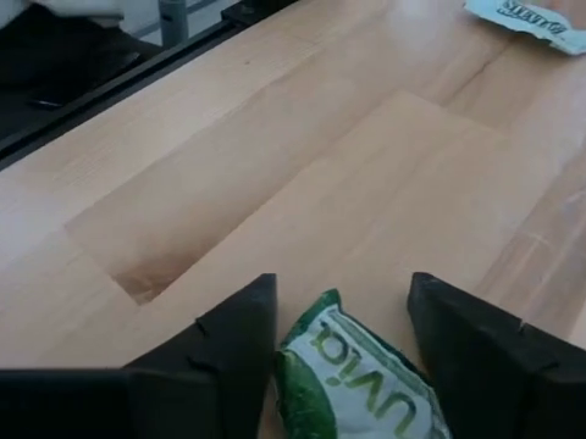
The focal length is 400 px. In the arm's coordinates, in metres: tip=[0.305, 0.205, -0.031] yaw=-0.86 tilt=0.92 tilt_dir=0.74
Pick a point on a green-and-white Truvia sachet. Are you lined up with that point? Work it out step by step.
Green-and-white Truvia sachet: pixel (358, 378)
Where the gripper would land if it went straight down: (341, 298)
Gap right in the image ≈ 0.003 m
Gap up in the image ≈ -0.025 m
Image right, in the arm's axes = (cos(yaw), sin(yaw)) = (cos(-0.86), sin(-0.86)) = (0.652, -0.758)
Image up, in the arm's axes = (-sin(yaw), cos(yaw)) = (0.758, 0.652)
Move = gap right × image right + gap up × image up = 0.003 × (0.652, -0.758) + (-0.025) × (0.758, 0.652) = (-0.017, -0.019) m
Goal = tip + move = (0.305, 0.205) + (-0.017, -0.019) = (0.288, 0.186) m
Distance to move = √((-0.017)² + (-0.019)²) = 0.025 m
Lined up (within 0.02 m)? 0.025 ≥ 0.02, so no
